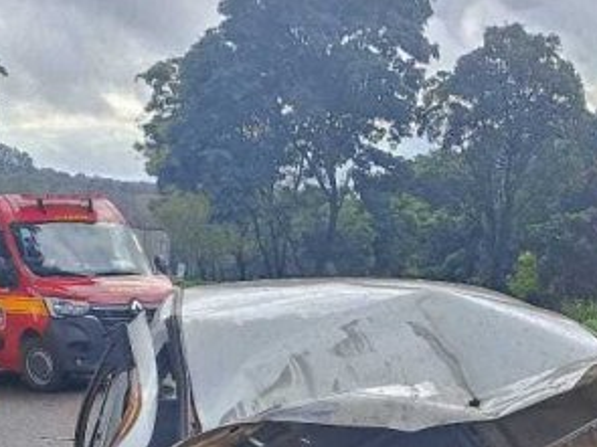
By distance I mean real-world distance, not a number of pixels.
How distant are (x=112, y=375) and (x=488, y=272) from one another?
101 feet

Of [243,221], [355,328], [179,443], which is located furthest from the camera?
[243,221]

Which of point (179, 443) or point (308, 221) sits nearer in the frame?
point (179, 443)

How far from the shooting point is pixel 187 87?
35.1 m

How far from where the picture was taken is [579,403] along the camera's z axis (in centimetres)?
287

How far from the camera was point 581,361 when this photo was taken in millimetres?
3089

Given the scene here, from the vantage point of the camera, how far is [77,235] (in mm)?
13204

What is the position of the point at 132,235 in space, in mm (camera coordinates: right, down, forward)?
(-2121, 155, 13736)

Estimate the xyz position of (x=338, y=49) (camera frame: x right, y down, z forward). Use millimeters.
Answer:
(1300, -5522, 33148)

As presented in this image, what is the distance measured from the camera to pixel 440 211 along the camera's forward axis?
118ft

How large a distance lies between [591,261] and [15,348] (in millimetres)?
21090

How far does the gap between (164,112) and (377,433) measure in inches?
1623

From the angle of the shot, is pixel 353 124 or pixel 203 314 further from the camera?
pixel 353 124

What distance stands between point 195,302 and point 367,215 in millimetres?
30793

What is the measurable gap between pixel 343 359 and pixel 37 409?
837cm

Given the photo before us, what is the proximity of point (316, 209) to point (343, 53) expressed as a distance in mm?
5811

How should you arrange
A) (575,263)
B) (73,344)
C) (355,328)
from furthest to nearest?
(575,263), (73,344), (355,328)

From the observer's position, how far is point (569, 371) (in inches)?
114

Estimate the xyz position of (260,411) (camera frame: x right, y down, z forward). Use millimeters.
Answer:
(-107, 538, 3011)

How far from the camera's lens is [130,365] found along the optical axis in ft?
12.7

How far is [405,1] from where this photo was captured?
110 ft

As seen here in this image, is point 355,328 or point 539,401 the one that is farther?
point 355,328

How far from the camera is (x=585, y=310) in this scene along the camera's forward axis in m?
27.4
